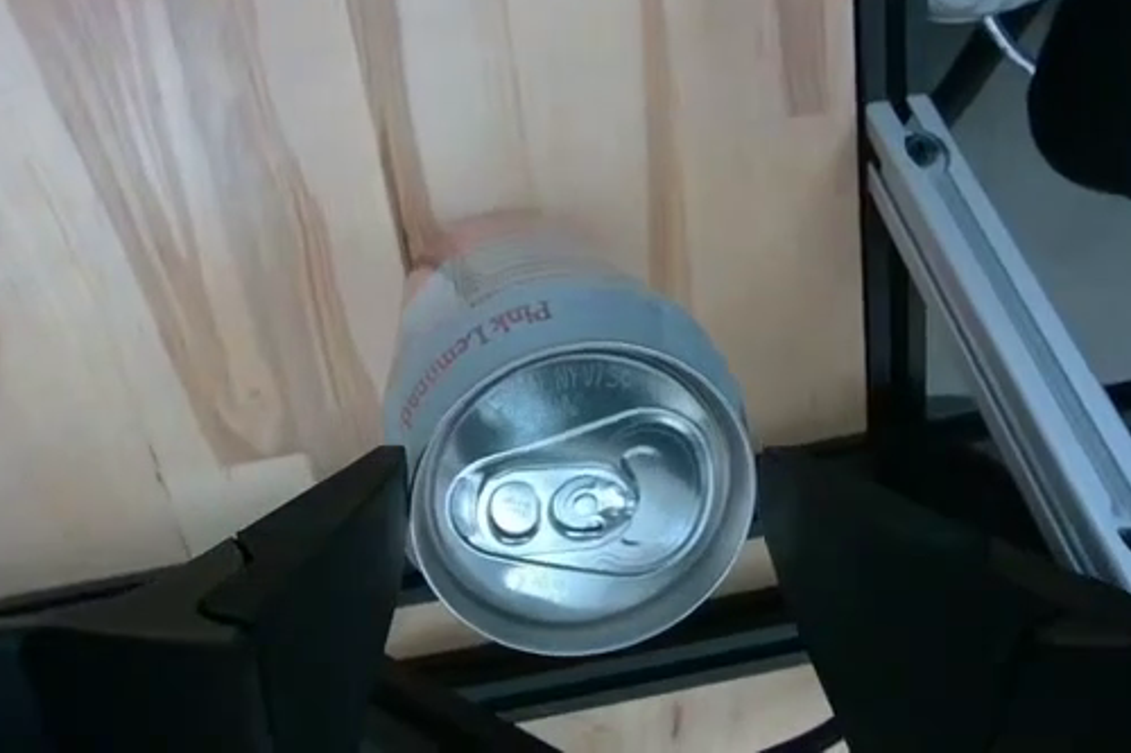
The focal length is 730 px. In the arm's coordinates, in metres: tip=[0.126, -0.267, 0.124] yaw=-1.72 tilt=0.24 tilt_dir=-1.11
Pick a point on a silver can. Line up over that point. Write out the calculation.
Silver can: at (564, 482)
Spot straight below the gripper: (564, 452)
Gap right in the image ≈ 0.001 m
Gap up in the image ≈ -0.006 m
Image right, in the arm's axes = (cos(yaw), sin(yaw)) = (cos(-1.72), sin(-1.72)) = (-0.149, -0.989)
Image up, in the arm's axes = (-sin(yaw), cos(yaw)) = (0.989, -0.149)
Move = gap right × image right + gap up × image up = 0.001 × (-0.149, -0.989) + (-0.006) × (0.989, -0.149) = (-0.006, 0.000) m
New position = tip + move = (0.126, -0.267) + (-0.006, 0.000) = (0.120, -0.267) m
Length of the move = √((-0.006)² + 0.000²) = 0.006 m
Already lined up (within 0.02 m)? 0.006 < 0.02, so yes
